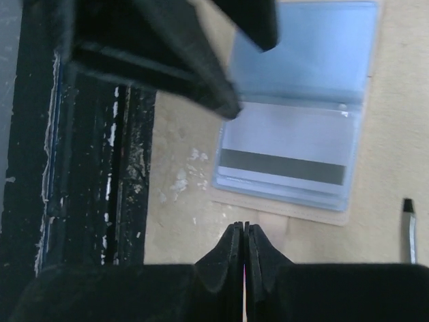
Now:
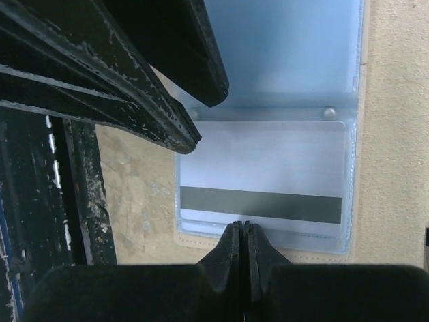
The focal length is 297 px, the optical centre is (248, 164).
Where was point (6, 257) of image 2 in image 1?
[46, 201]
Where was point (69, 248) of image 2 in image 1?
[107, 198]
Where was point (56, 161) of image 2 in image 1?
[115, 124]
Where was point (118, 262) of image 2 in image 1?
[148, 215]
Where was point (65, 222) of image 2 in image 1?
[110, 175]
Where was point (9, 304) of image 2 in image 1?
[37, 244]
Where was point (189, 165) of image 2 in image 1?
[232, 132]
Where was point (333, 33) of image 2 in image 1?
[351, 52]
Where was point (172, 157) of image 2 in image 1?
[216, 129]
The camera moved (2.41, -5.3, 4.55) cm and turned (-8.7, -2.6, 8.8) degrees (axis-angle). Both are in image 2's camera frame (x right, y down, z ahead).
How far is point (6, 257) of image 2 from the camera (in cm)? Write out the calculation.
Match in image 1: (46, 201)
Lens distortion: too large to triangulate
Estimated depth ≈ 22.6 cm
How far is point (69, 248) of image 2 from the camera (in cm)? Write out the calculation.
Match in image 1: (107, 198)
Lens distortion: small
With the camera's turn undone = (107, 198) rotated by (8.7, 2.6, -8.8) degrees = (128, 172)
Shift in y = 172 - 248 = -76 px
Pixels from centre = 172 - 164 = 8 px
Depth = (focal length * move down - pixels from centre * move ahead) / shift = (297 * (-5.3) - 8 * 4.55) / (-76) = (-1574.1 - 36.4) / (-76) = -1610.5 / (-76) = 21.2 cm
